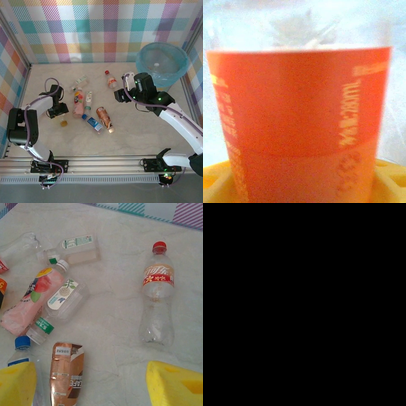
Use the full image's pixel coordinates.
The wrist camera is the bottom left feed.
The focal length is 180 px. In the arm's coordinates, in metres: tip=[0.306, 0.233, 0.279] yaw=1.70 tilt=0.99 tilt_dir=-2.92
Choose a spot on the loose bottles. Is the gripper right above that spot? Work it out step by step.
Loose bottles: at (156, 294)
Where the gripper would land: (111, 395)
Offset right in the image: about 0.102 m
Offset up in the image: about 0.174 m
Image right, in the arm's axes = (cos(yaw), sin(yaw)) = (cos(1.70), sin(1.70)) = (-0.129, 0.992)
Image up, in the arm's axes = (-sin(yaw), cos(yaw)) = (-0.992, -0.129)
Move = offset right * image right + offset up * image up = 0.102 * (-0.129, 0.992) + 0.174 * (-0.992, -0.129) = (-0.186, 0.079) m
New position = tip + move = (0.306, 0.233) + (-0.186, 0.079) = (0.120, 0.312) m
Length of the move = sqrt((-0.186)^2 + 0.079^2) = 0.202 m
Lined up (within 0.02 m)? 0.202 >= 0.02, so no
